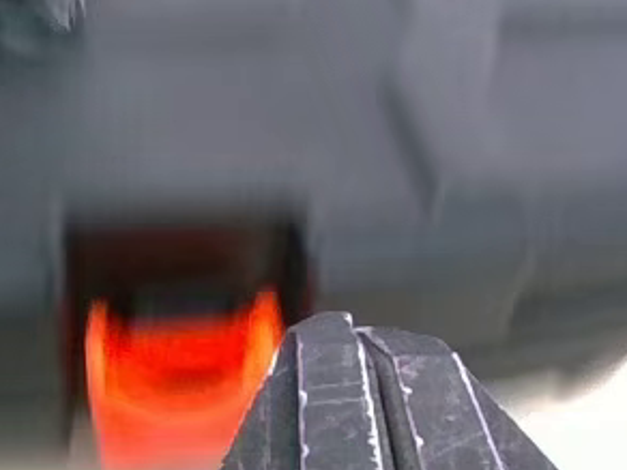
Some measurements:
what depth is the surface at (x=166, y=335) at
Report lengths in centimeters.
It's about 13.3 centimeters away.
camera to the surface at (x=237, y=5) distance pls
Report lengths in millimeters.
The surface at (x=237, y=5) sits about 169 millimeters away.
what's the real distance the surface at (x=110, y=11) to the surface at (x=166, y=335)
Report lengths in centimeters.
It's about 6.5 centimeters.
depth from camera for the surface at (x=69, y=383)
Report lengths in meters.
It's 0.138 meters away.
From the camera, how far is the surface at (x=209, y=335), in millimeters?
It's 135 millimeters away.
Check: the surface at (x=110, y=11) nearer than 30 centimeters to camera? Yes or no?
Yes.
